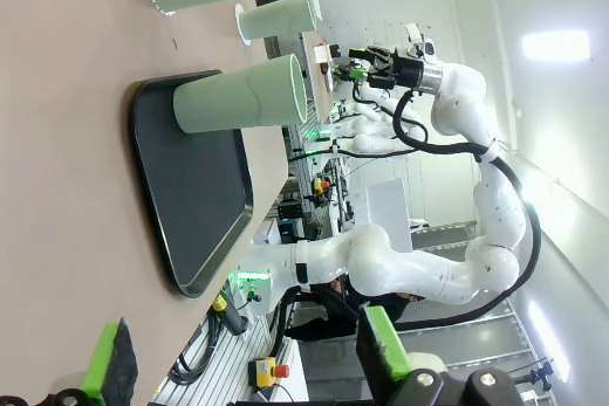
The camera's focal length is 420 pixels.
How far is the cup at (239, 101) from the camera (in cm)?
51.0
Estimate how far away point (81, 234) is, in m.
0.34
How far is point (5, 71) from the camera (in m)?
0.27
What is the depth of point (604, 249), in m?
2.08
